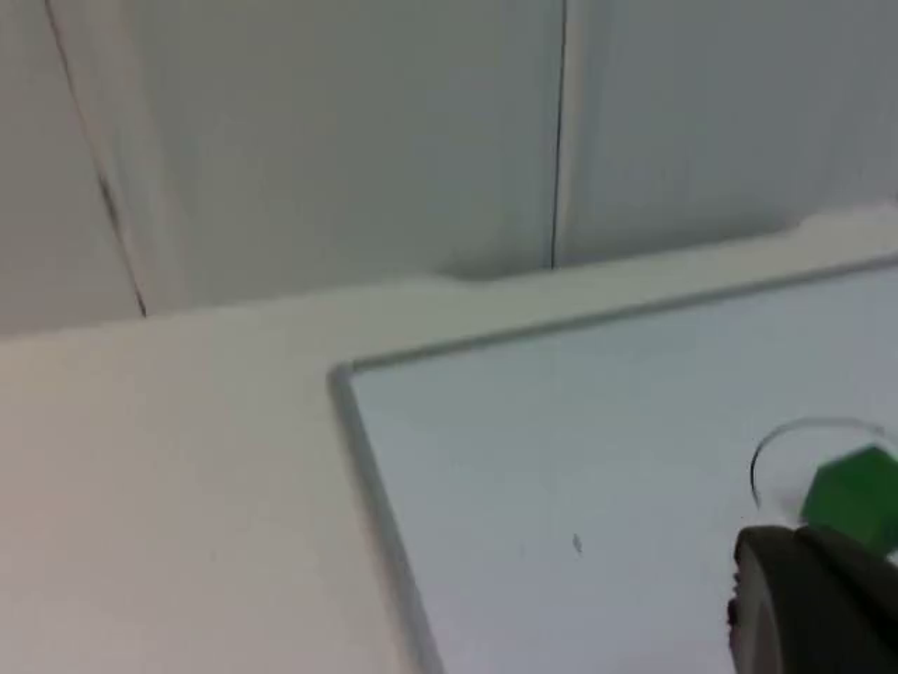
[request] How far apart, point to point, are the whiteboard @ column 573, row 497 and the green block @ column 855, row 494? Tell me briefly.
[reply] Somewhere around 0.170 metres.
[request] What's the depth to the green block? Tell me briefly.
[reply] Roughly 0.513 metres from the viewpoint.
